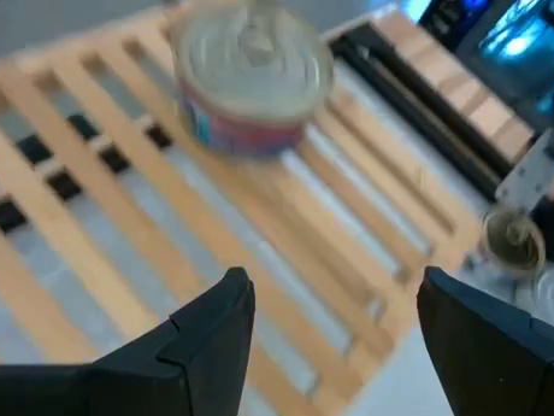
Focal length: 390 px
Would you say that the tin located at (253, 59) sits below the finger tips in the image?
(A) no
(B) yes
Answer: (A) no
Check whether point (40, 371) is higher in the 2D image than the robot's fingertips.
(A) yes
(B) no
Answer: (B) no
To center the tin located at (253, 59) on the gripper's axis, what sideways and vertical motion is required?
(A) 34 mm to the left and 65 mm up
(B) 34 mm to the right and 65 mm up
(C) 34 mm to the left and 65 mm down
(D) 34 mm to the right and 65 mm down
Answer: (A) 34 mm to the left and 65 mm up
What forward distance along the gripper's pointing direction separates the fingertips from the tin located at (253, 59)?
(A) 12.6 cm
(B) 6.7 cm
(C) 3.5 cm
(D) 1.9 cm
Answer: (A) 12.6 cm
